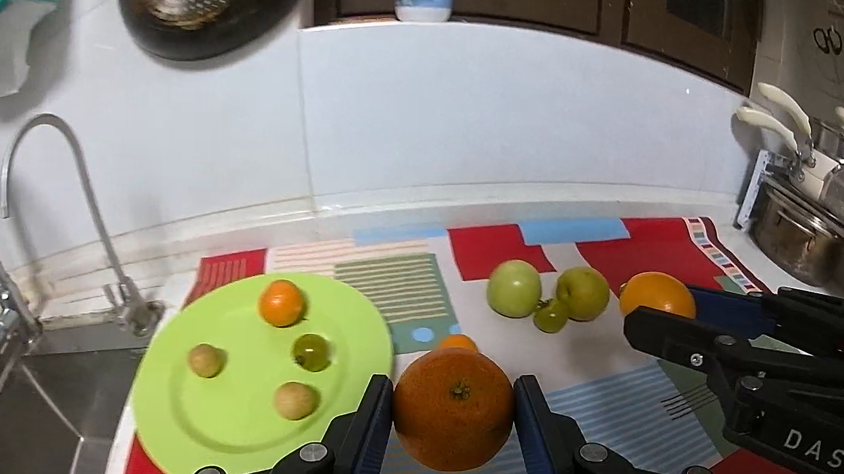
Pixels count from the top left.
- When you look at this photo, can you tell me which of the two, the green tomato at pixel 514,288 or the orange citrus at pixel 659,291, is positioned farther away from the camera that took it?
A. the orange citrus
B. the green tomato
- B. the green tomato
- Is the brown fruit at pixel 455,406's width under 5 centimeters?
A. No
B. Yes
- B. Yes
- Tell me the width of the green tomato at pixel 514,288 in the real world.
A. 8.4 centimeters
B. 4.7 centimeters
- B. 4.7 centimeters
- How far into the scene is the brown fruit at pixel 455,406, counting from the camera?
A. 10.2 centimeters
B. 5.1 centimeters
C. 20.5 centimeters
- A. 10.2 centimeters
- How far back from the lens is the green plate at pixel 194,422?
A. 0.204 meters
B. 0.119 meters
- A. 0.204 meters
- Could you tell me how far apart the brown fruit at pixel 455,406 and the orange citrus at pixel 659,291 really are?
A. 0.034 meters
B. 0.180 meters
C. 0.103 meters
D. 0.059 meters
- C. 0.103 meters
